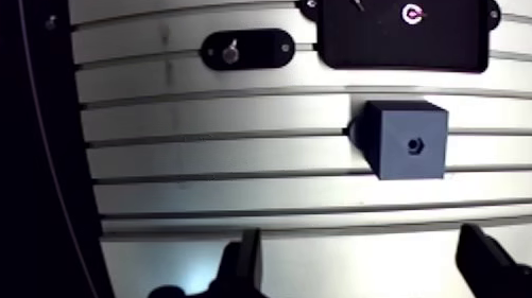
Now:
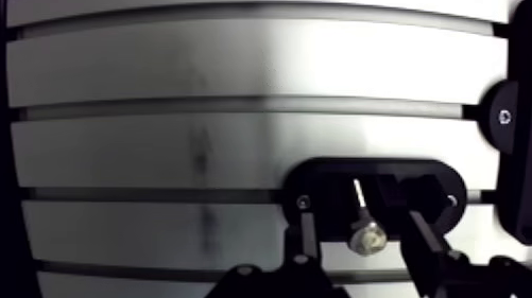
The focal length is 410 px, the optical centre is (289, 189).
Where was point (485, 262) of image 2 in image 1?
[315, 84]
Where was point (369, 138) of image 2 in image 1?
[242, 21]
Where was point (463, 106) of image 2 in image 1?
[294, 2]
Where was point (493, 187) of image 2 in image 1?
[315, 41]
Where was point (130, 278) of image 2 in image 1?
[130, 105]
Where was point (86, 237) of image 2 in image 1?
[109, 84]
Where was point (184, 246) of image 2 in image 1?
[158, 82]
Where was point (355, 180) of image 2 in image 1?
[234, 39]
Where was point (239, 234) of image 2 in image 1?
[184, 73]
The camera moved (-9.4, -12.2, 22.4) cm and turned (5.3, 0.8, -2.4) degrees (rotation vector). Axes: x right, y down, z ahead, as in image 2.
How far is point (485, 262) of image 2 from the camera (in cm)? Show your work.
Same point in image 1: (315, 84)
Lens distortion: too large to triangulate
Estimated depth ~ 23.6 cm
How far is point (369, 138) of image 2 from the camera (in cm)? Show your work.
Same point in image 1: (242, 21)
Lens distortion: too large to triangulate
Estimated depth ~ 21.3 cm
